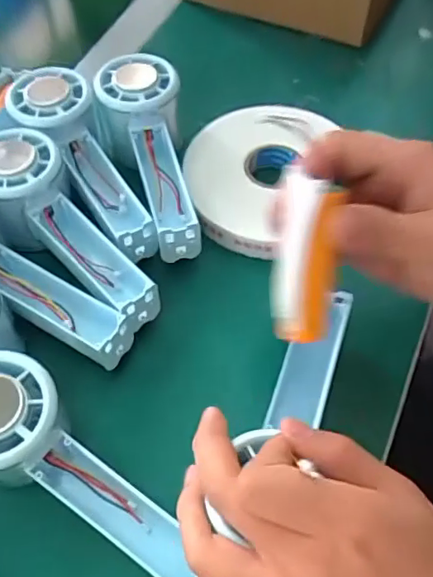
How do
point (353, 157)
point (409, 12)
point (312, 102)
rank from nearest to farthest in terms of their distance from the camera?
point (353, 157), point (312, 102), point (409, 12)

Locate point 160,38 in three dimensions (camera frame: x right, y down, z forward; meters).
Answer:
(-0.049, -0.214, 0.483)

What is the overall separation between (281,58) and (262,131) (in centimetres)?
10.6

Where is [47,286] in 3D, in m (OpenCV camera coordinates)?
(-0.104, 0.000, 0.322)

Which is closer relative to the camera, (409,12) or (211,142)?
(211,142)

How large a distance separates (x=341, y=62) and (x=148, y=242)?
261 millimetres

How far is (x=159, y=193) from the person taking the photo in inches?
14.16

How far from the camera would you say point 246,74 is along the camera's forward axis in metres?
0.464

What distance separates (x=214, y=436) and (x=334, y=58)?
0.375 metres

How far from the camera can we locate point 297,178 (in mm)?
227

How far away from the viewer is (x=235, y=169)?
38.3cm

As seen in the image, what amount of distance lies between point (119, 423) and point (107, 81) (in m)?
0.236

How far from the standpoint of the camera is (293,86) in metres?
0.465

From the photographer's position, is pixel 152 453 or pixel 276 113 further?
pixel 276 113

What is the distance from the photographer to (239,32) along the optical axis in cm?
50.0

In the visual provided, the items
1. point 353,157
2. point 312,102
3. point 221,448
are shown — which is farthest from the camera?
point 312,102

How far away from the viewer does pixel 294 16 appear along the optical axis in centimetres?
56.3

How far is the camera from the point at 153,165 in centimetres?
37.3

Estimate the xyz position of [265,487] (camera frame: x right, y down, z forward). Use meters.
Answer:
(0.018, 0.073, 0.186)

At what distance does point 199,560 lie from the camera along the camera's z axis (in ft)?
0.665

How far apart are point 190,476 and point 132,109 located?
0.243 metres

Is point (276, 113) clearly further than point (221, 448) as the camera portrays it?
Yes

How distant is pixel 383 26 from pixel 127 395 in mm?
422
